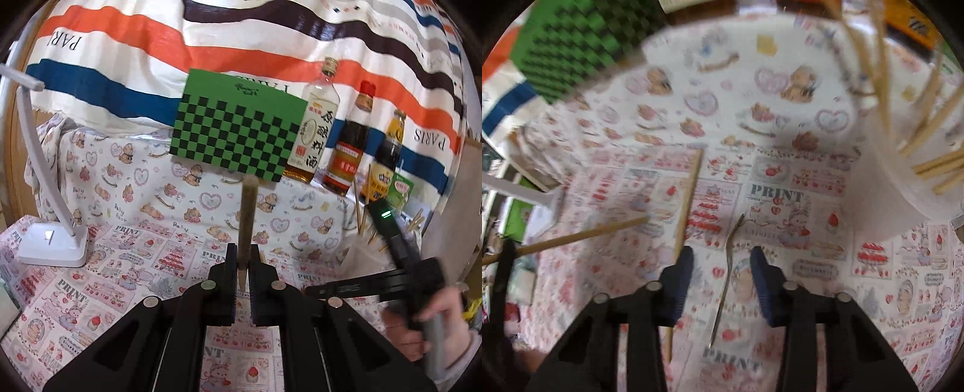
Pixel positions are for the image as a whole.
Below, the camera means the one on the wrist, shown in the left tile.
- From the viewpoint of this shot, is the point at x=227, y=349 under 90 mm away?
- no
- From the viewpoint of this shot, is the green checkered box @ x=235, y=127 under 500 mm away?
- yes
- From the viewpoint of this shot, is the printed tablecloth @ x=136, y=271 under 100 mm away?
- no
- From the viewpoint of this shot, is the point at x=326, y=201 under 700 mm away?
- yes
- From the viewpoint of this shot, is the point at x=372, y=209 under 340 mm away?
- yes
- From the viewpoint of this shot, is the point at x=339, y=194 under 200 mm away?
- no
